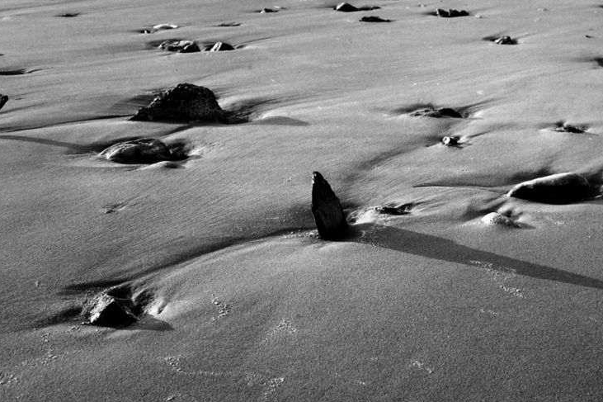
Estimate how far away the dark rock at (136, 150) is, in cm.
262.3
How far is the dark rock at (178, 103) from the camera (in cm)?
295.7
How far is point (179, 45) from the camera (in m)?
4.062
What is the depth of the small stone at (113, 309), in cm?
175.5
